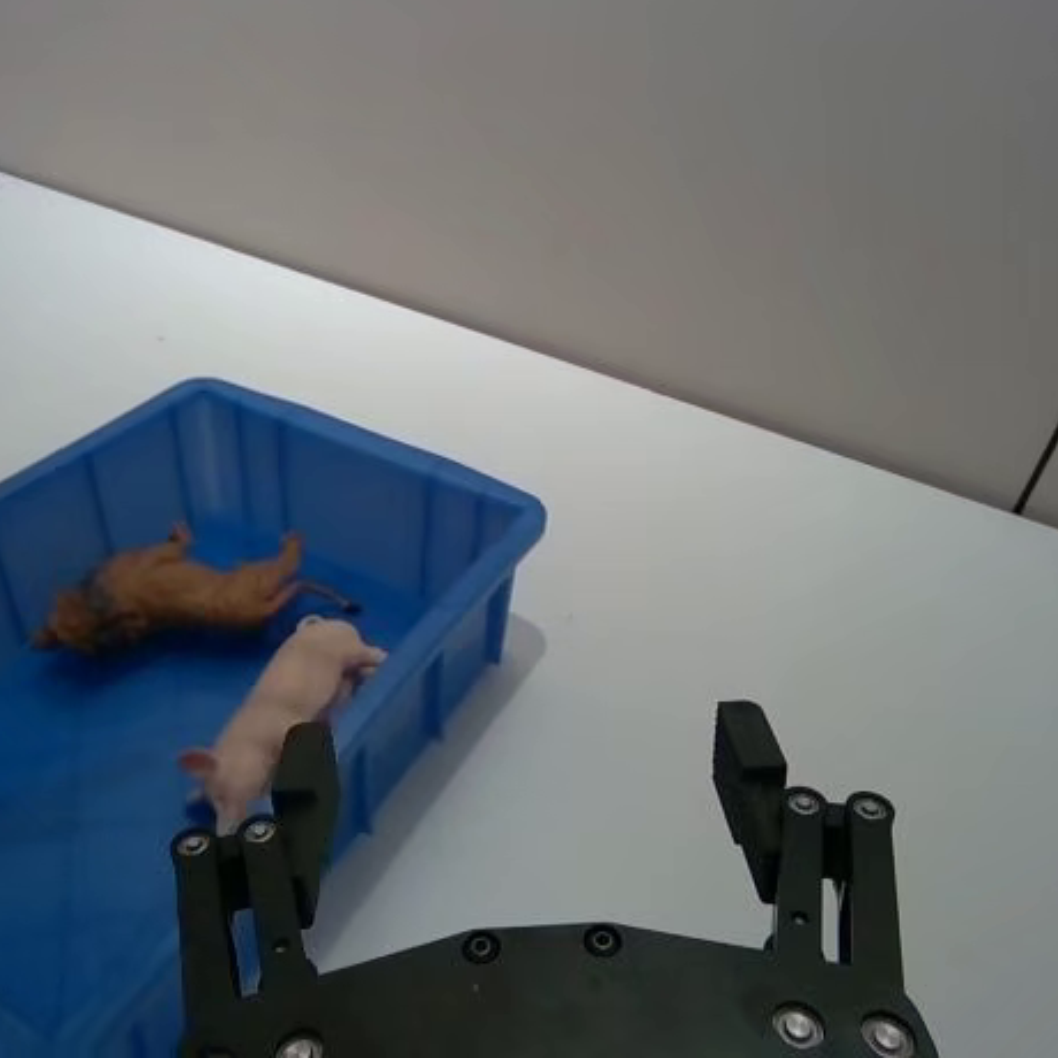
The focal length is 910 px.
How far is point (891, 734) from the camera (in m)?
0.368
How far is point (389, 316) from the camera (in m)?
0.632
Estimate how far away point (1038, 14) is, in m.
0.404
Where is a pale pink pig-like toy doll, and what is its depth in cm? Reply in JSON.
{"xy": [311, 677], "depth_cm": 32.8}
